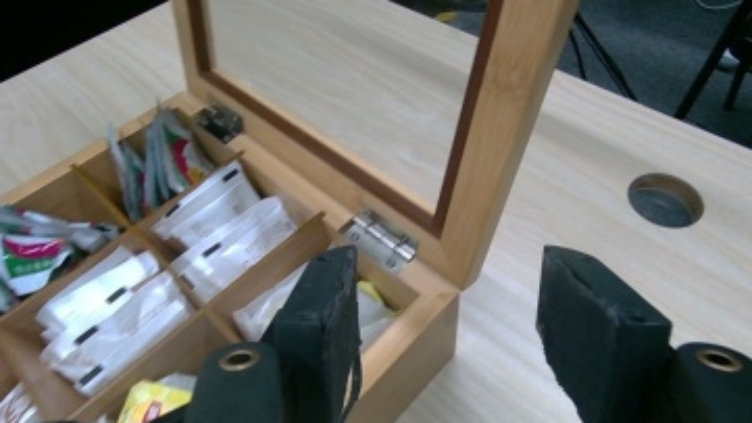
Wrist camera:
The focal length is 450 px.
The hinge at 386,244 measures 0.7 in across.
